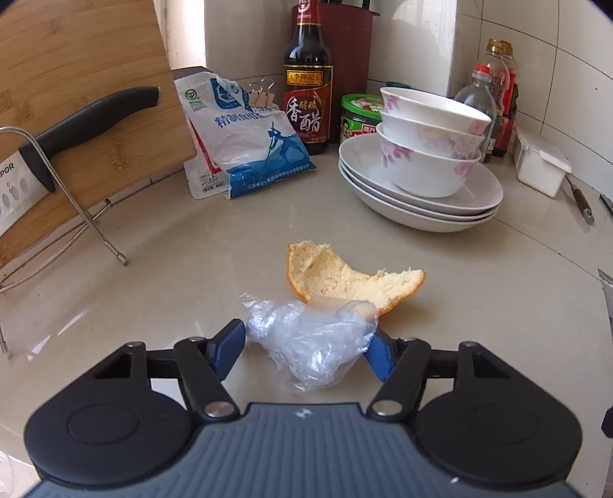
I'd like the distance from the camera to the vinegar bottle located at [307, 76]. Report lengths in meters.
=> 0.306 meters
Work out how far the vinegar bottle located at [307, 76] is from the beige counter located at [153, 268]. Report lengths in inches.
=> 11.1 inches
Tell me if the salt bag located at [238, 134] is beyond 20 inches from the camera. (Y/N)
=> N
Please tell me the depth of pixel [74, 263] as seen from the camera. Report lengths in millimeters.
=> 208 millimeters
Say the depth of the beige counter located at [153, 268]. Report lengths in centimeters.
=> 20.8 centimeters
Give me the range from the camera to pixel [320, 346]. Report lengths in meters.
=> 0.126 meters
